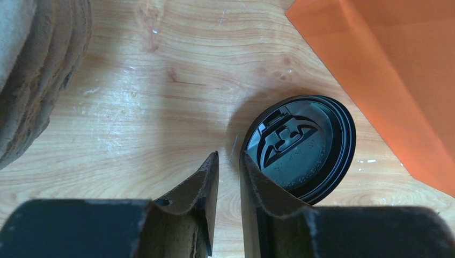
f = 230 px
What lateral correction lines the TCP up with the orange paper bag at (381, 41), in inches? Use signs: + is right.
3
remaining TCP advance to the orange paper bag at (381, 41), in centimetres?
2
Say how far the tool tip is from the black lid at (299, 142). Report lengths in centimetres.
6
